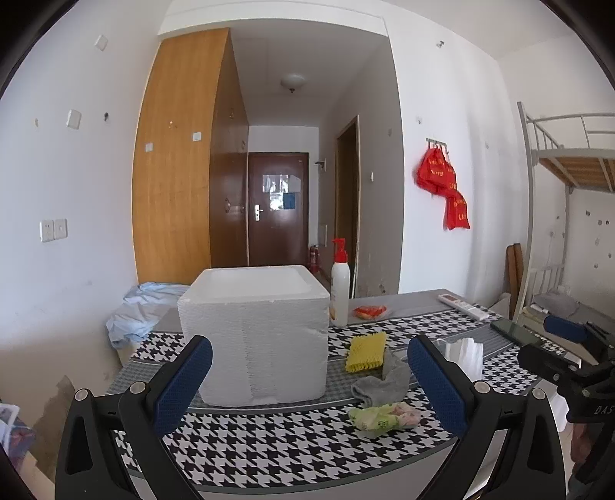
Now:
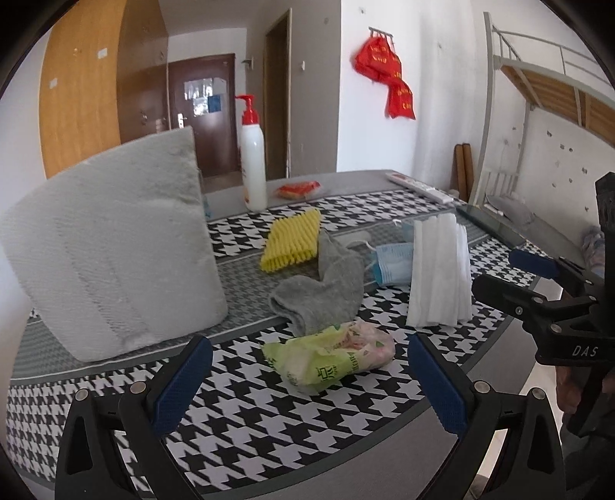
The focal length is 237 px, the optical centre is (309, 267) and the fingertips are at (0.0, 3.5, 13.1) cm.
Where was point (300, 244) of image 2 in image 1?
[372, 357]
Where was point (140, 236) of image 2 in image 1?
[294, 344]
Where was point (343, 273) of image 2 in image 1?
[397, 376]
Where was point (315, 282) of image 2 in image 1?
[380, 380]
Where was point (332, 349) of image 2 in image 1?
[386, 414]
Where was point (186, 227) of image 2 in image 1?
[319, 345]
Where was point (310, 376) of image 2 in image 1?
[374, 425]
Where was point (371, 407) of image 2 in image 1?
[403, 448]
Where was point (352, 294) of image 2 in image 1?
[401, 388]
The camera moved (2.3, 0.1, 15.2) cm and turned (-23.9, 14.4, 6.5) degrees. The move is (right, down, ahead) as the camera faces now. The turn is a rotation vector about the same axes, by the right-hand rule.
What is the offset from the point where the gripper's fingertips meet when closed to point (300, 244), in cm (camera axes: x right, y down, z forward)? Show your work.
Match in image 1: (372, 357)
Lens distortion: too large to triangulate
Depth ≈ 24.8 cm
Right of the camera = (x - centre x) × depth / focal length = (300 - 309) × 24.8 / 237 = -0.9 cm
Down from the camera = (y - centre y) × depth / focal length = (244 - 267) × 24.8 / 237 = -2.4 cm
From the fingertips = (right, down, depth) - fingertips = (-0.9, -2.4, 24.8) - (0.0, 3.5, 13.1) = (-0.9, -5.9, 11.7) cm
Is that point where the fingertips would close? no
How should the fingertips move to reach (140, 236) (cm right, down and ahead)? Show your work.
Match in image 1: (294, 344)
Lens distortion: too large to triangulate
Depth ≈ 12.0 cm
Right of the camera ≈ -10.6 cm
Down from the camera ≈ -1.9 cm
From the fingertips = (right, down, depth) - fingertips = (-10.6, -1.9, 12.0) - (0.0, 3.5, 13.1) = (-10.6, -5.4, -1.1) cm
Is that point where the fingertips would close? no
